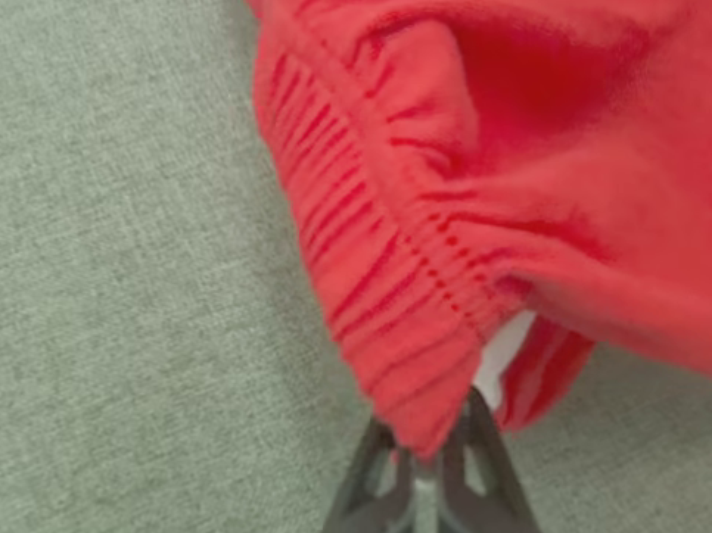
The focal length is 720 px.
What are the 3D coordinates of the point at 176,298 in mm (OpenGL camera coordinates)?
(-36, -7, -152)

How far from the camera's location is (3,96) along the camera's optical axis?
0.610 feet

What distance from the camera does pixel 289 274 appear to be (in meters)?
0.155

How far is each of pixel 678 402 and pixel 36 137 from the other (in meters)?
0.155

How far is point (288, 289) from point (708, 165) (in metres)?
0.103

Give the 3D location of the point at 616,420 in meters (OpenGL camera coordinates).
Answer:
(0.053, -0.031, -0.137)

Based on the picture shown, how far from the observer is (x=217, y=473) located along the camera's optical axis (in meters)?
0.132

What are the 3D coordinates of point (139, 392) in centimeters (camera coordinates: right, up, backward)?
(-4.2, -2.5, -14.1)

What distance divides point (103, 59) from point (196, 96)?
1.09 inches

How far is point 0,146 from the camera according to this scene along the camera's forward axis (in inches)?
6.94

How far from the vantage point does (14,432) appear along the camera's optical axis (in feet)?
0.449

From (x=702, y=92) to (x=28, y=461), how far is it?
0.173 m

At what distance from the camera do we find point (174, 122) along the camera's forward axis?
0.179 m

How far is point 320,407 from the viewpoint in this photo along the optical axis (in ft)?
0.453

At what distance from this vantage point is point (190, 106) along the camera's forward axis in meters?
0.182

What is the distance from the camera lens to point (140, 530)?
126 mm
